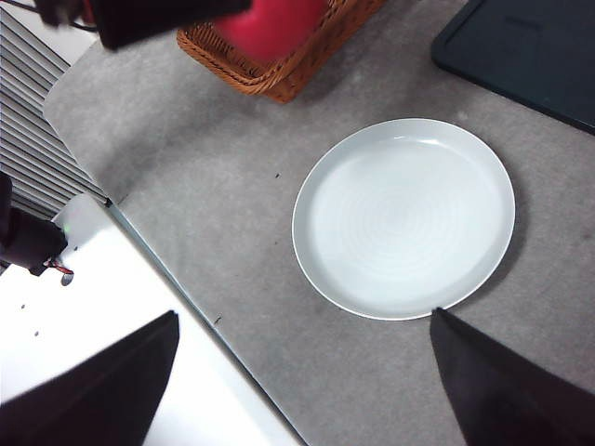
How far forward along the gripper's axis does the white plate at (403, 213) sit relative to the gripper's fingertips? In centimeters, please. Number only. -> 24.0
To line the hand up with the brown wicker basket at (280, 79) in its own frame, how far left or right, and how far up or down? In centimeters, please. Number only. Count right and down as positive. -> -2.5, -5.3
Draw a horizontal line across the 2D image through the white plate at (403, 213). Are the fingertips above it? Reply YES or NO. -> NO
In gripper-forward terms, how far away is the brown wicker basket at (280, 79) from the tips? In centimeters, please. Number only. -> 33.8
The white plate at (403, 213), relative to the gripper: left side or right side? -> right
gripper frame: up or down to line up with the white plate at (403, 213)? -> down
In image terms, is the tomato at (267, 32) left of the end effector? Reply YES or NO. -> YES
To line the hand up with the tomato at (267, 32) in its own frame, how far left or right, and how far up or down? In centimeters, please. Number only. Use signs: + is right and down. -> -2.5, -8.8
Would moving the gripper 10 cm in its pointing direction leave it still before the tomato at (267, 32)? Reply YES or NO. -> YES
